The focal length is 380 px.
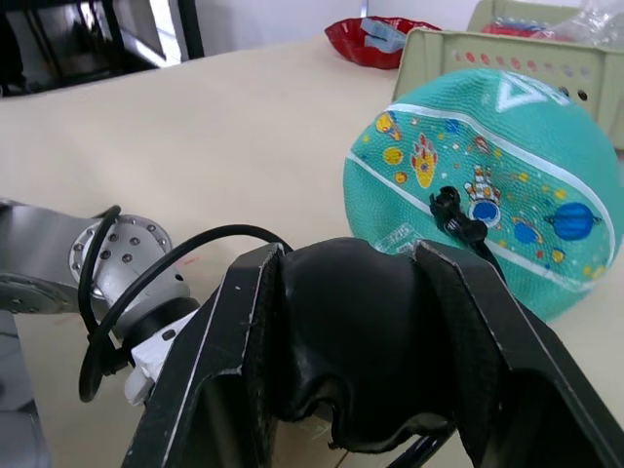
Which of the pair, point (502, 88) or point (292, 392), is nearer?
point (292, 392)

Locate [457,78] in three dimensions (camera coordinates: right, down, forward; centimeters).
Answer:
(9.2, -9.3, 23.2)

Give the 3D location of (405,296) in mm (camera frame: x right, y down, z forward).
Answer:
(19, 13, 76)

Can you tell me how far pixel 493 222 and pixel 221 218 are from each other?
24.2 centimetres

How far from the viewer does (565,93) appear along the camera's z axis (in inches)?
16.74

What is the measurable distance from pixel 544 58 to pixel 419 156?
29.9 centimetres

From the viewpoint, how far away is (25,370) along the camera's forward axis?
0.256 metres

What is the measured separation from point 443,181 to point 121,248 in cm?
20.1

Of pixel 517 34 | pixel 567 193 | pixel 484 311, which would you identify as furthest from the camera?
pixel 517 34

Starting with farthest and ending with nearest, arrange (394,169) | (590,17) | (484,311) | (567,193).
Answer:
1. (590,17)
2. (394,169)
3. (567,193)
4. (484,311)

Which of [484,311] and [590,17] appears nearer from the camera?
[484,311]

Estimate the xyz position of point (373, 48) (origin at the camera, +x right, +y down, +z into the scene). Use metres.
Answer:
(0.113, -0.318, 0.659)

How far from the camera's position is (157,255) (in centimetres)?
22.6

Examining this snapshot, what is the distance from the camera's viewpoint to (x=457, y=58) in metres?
0.475

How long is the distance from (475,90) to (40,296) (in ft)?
0.945

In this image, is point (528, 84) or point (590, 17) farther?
point (590, 17)

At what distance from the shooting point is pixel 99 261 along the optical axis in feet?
0.703

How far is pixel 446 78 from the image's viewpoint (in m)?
0.238

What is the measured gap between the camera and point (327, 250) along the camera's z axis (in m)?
0.085

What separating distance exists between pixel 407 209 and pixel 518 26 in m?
0.522

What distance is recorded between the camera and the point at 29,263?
214 mm

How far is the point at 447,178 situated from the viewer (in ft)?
0.797

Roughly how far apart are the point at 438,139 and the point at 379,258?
183 millimetres
